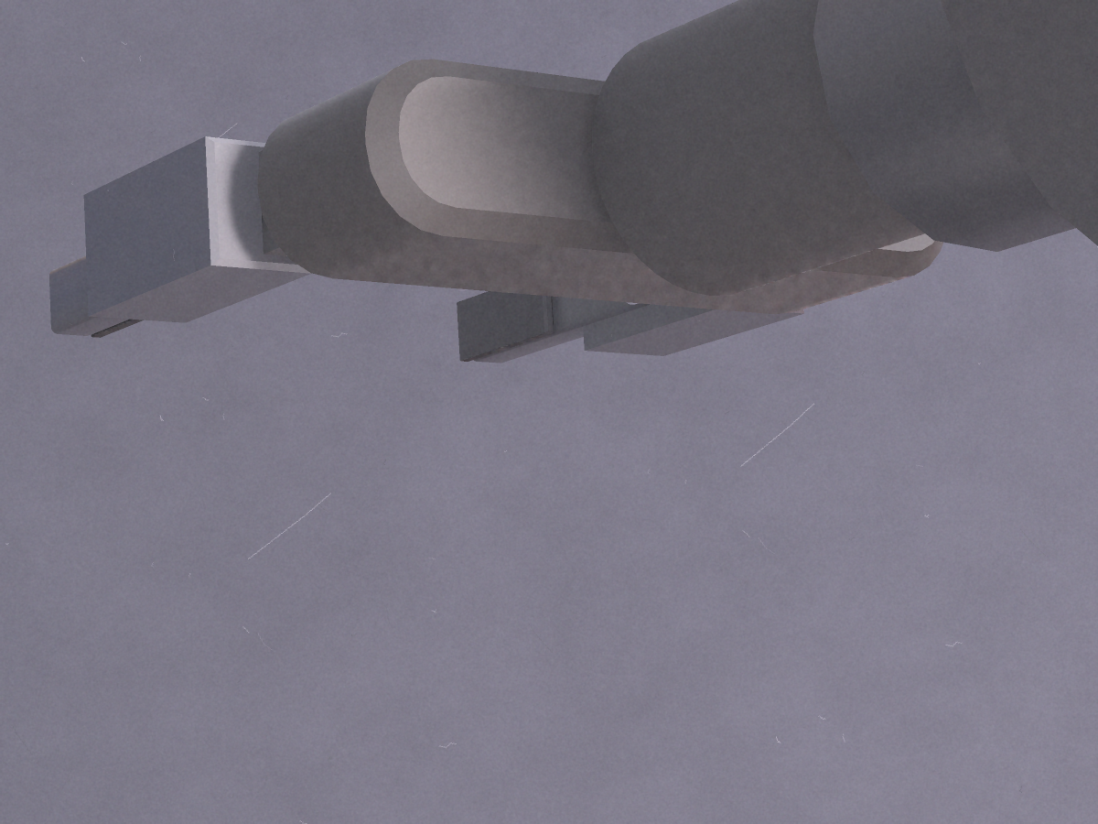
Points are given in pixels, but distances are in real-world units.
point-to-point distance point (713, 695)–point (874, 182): 114 cm
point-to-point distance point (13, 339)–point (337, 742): 30 cm
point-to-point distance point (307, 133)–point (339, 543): 113 cm
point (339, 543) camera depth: 161 cm
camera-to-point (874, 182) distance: 44 cm
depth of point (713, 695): 157 cm
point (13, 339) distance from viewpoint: 168 cm
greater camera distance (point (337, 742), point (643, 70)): point (337, 742)
